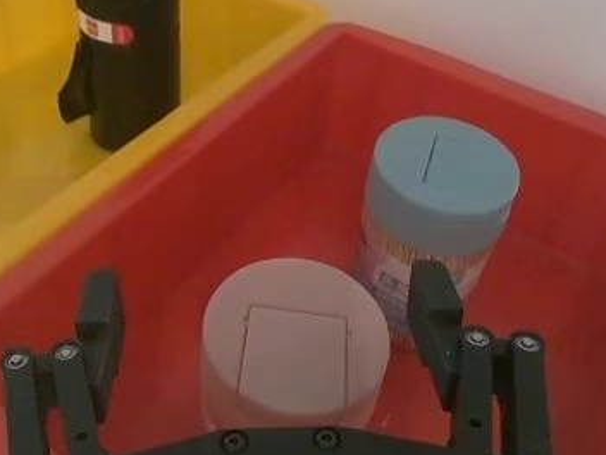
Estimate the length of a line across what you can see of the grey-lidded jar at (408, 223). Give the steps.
Physical size ≈ 4.4 cm
Edge pixels: (365, 207), (487, 254)
Size in the image = sqrt((487 - 365)^2 + (254 - 207)^2) = 131 px
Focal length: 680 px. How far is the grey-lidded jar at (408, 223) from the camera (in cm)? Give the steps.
Distance from the camera = focal length * physical size / size in the image = 680 * 4.4 / 131 = 22.8 cm
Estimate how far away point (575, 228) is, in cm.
29.2
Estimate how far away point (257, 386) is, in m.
0.164
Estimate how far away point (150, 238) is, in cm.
24.5
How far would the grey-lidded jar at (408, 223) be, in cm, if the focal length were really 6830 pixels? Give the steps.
Distance from the camera = focal length * physical size / size in the image = 6830 * 4.4 / 131 = 229.4 cm
